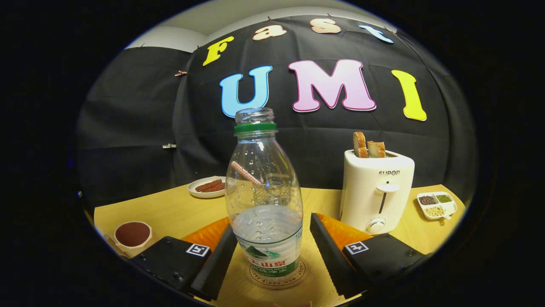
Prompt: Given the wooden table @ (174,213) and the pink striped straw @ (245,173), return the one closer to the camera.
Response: pink striped straw

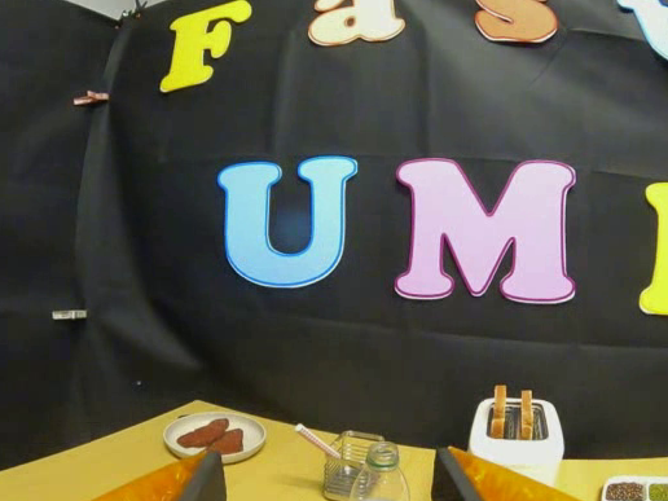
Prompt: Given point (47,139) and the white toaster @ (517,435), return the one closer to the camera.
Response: white toaster @ (517,435)

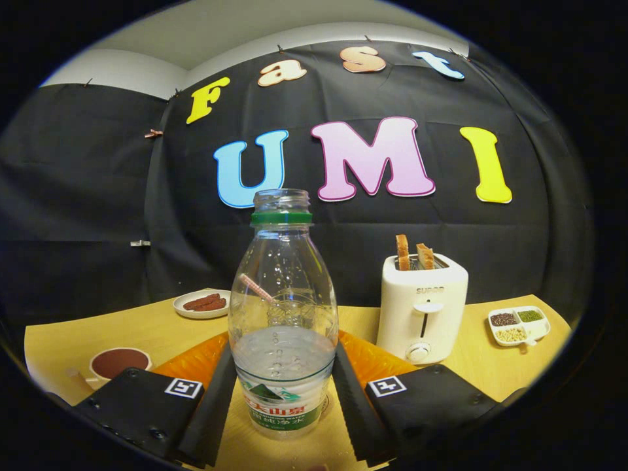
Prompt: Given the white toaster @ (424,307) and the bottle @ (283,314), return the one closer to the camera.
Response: bottle

